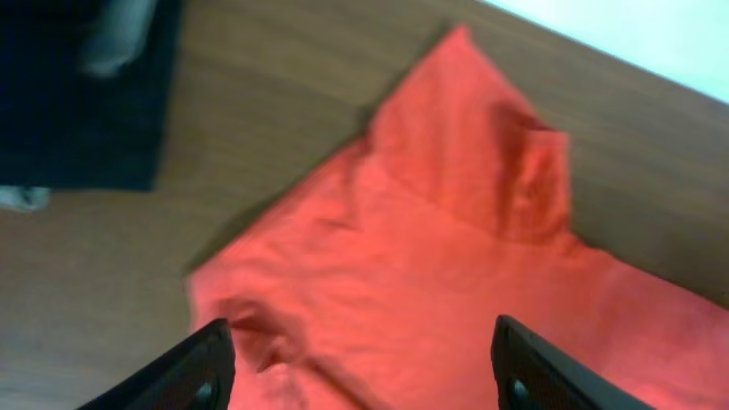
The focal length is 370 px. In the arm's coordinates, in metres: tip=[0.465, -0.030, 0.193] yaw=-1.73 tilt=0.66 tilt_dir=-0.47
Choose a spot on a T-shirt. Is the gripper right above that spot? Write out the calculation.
T-shirt: pixel (418, 244)
Going straight down, the gripper lands at: (303, 289)
Offset right in the picture ~ 0.096 m
Offset up in the picture ~ 0.038 m
Picture right, in the arm's axes = (cos(yaw), sin(yaw)) = (cos(-1.73), sin(-1.73)) = (-0.159, -0.987)
Picture up, in the arm's axes = (-sin(yaw), cos(yaw)) = (0.987, -0.159)
Move = offset right * picture right + offset up * picture up = 0.096 * (-0.159, -0.987) + 0.038 * (0.987, -0.159) = (0.022, -0.101) m
Target = tip + move = (0.465, -0.030) + (0.022, -0.101) = (0.487, -0.131) m
Length of the move = sqrt(0.022**2 + (-0.101)**2) = 0.103 m
Lined up (within 0.02 m)? 0.103 >= 0.02, so no
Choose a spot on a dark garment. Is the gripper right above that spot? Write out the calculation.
Dark garment: pixel (87, 147)
Going straight down, the gripper lands at: (303, 289)
Offset right in the picture ~ -0.145 m
Offset up in the picture ~ 0.092 m
Picture right, in the arm's axes = (cos(yaw), sin(yaw)) = (cos(-1.73), sin(-1.73)) = (-0.159, -0.987)
Picture up, in the arm's axes = (-sin(yaw), cos(yaw)) = (0.987, -0.159)
Move = offset right * picture right + offset up * picture up = -0.145 * (-0.159, -0.987) + 0.092 * (0.987, -0.159) = (0.114, 0.128) m
Target = tip + move = (0.465, -0.030) + (0.114, 0.128) = (0.579, 0.098) m
Length of the move = sqrt(0.114**2 + 0.128**2) = 0.171 m
Lined up (within 0.02 m)? 0.171 >= 0.02, so no
